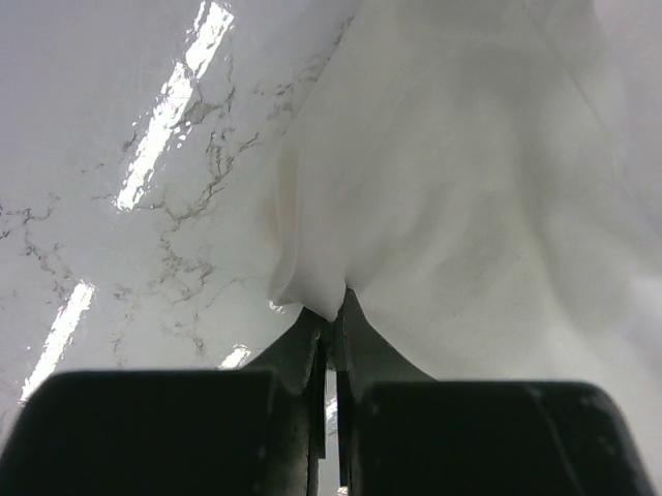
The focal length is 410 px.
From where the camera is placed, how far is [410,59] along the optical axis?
0.380ft

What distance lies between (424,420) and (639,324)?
19.1 cm

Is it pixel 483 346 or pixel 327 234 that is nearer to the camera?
pixel 327 234

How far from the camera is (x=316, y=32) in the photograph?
0.109m

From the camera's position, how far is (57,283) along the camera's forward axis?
0.137m

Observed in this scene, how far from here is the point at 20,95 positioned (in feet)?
0.357

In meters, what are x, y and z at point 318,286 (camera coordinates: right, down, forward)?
(-0.006, 0.013, 0.140)

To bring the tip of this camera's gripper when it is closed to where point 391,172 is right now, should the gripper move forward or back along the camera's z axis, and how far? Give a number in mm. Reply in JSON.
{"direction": "back", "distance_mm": 19}

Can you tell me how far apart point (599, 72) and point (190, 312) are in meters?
0.157

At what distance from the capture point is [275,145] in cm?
12.3

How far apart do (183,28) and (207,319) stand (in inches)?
3.79

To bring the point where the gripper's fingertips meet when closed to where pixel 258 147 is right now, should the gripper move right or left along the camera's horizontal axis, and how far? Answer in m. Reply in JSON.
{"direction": "left", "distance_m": 0.022}

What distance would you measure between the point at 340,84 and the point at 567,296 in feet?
0.401

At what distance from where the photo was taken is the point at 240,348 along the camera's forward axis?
16.0 cm

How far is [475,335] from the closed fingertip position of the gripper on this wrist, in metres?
0.062

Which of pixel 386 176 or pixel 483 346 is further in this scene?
pixel 483 346

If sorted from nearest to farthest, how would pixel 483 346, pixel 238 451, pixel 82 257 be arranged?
pixel 238 451 → pixel 82 257 → pixel 483 346

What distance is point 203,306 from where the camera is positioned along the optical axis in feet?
0.486

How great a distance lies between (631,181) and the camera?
14.0 centimetres

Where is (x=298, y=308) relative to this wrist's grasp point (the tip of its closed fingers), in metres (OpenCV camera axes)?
(-0.013, 0.004, 0.004)

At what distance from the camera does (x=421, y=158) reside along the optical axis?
5.09 inches

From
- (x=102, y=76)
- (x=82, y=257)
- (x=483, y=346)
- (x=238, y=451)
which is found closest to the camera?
(x=238, y=451)

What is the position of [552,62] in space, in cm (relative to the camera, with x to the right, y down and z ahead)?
(6.4, -5.6, 11.9)

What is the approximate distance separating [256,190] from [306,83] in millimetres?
36

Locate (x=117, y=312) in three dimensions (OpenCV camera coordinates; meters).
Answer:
(-0.079, 0.023, 0.145)

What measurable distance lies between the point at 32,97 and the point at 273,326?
0.103 m

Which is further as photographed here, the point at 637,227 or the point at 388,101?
the point at 637,227
